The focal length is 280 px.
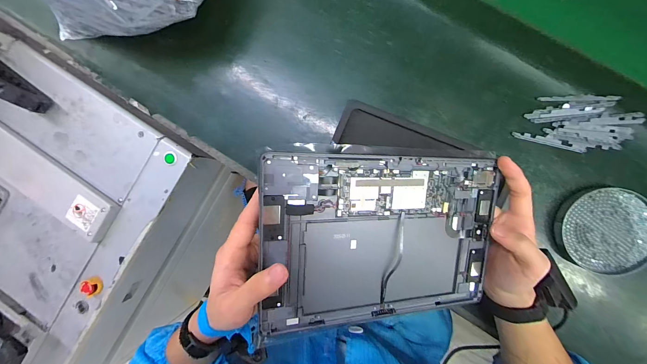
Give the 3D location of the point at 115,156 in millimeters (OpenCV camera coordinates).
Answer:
(-373, -45, 500)

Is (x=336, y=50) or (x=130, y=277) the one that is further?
(x=130, y=277)

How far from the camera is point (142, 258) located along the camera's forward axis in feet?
1.76

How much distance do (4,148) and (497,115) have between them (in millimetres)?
826

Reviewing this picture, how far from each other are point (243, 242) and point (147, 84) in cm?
37.8

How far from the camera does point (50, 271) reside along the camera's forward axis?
51.4 cm

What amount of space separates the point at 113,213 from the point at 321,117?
1.325 ft

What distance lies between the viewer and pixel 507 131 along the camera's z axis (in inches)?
15.52

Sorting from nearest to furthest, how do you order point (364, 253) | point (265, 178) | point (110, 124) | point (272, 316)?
point (265, 178)
point (272, 316)
point (364, 253)
point (110, 124)

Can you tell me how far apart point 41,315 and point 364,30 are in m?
0.75

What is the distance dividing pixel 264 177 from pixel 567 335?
50.0cm

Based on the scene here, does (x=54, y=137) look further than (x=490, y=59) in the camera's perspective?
Yes

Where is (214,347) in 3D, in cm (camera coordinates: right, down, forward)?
(-12.0, 18.2, 30.7)

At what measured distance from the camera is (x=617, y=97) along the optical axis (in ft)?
1.18

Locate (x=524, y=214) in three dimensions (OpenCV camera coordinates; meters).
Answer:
(0.219, 0.036, 0.305)

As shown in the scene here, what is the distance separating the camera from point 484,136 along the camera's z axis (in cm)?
40.2

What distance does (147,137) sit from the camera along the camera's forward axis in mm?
497

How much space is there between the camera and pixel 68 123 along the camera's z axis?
512 millimetres

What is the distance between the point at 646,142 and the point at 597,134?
0.420ft

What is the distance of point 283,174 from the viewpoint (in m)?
0.24

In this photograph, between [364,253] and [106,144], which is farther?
[106,144]

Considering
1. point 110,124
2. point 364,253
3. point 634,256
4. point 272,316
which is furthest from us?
point 110,124

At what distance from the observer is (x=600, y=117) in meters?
0.37
